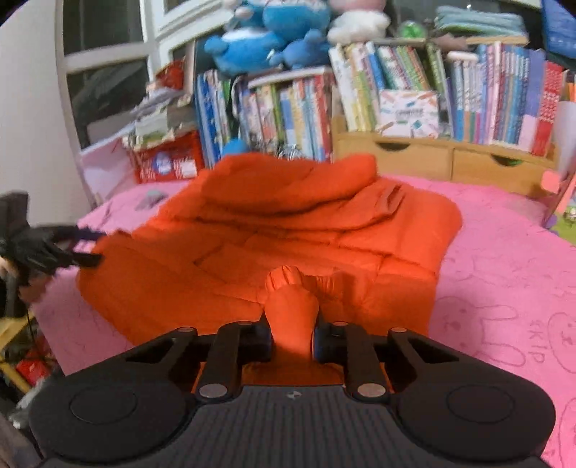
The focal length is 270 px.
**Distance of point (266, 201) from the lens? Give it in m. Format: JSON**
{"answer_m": 0.31}

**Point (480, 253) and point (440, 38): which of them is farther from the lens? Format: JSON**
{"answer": "point (440, 38)"}

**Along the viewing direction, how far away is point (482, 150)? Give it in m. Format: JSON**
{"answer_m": 0.40}

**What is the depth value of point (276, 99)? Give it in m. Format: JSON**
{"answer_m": 0.57}

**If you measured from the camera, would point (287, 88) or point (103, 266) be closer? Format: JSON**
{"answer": "point (103, 266)"}

